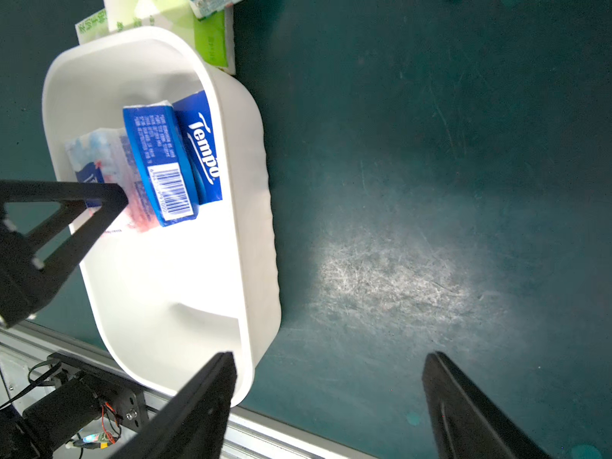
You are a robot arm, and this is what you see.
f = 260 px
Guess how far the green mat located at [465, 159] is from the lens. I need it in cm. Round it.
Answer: 16 cm or so.
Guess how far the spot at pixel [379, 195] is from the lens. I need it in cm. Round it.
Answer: 19 cm or so.
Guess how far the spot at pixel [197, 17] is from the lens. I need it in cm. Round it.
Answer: 17 cm or so.
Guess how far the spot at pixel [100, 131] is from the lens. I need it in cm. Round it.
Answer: 19 cm or so.
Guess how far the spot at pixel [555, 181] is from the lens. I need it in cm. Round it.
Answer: 14 cm or so.
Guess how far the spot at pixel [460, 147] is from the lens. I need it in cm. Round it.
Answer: 16 cm or so.
